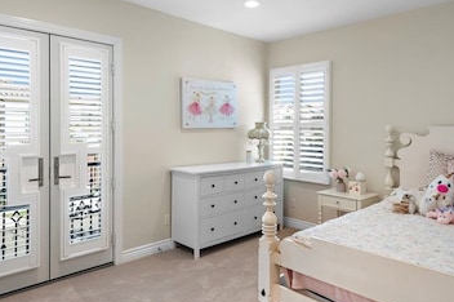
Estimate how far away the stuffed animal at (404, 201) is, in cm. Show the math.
Edge pixels: (390, 201), (418, 201)
Physical size ≈ 23.9 cm
Size in the image = 418 - 390 = 28 px
Focal length ≈ 330 px
Depth = focal length × physical size / size in the image = 330 × 23.9 / 28 = 281.7 cm
